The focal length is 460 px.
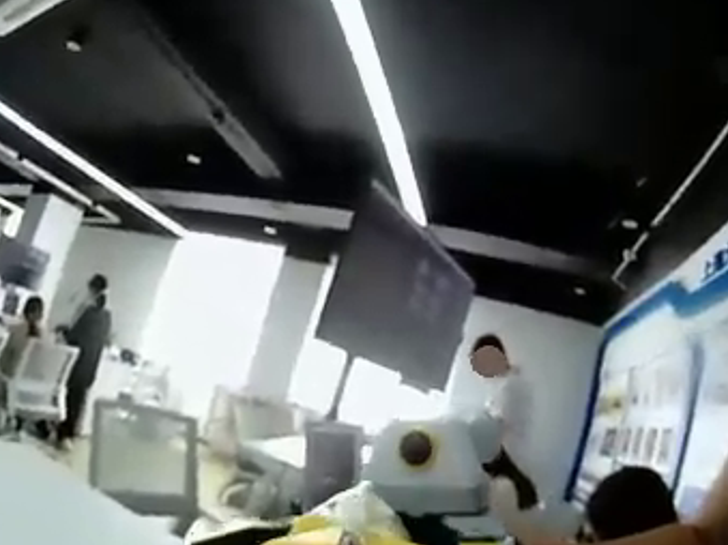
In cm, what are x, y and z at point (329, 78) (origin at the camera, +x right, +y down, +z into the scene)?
(-21.0, -124.3, 270.8)

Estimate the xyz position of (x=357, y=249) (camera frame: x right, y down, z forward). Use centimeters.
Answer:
(-1.3, -4.4, 90.1)

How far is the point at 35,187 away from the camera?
16.498 ft

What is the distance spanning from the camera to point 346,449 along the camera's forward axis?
1.10m

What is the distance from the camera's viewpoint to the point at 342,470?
41.36 inches

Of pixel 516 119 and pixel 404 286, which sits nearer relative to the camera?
pixel 404 286

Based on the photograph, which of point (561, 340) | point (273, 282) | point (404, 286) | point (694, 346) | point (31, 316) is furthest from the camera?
point (273, 282)

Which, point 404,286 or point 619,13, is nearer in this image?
point 404,286

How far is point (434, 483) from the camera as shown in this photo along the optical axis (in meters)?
0.25

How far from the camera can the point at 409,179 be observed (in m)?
2.76

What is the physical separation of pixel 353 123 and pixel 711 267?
8.394 ft

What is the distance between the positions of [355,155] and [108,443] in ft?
9.62

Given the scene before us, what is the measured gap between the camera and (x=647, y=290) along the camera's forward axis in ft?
10.33

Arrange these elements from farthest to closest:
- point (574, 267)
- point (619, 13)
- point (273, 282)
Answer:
point (273, 282) → point (574, 267) → point (619, 13)

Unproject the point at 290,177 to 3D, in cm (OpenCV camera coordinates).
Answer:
(-67.6, -90.1, 416.8)

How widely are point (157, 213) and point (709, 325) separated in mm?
5357

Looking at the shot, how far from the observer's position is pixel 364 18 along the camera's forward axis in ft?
5.11

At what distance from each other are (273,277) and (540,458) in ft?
11.46

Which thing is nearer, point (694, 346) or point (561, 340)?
point (694, 346)

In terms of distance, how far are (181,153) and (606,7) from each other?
3712mm

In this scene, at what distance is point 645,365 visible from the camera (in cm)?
278.0

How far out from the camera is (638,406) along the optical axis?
2.65 m

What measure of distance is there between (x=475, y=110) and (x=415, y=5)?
85.7 cm
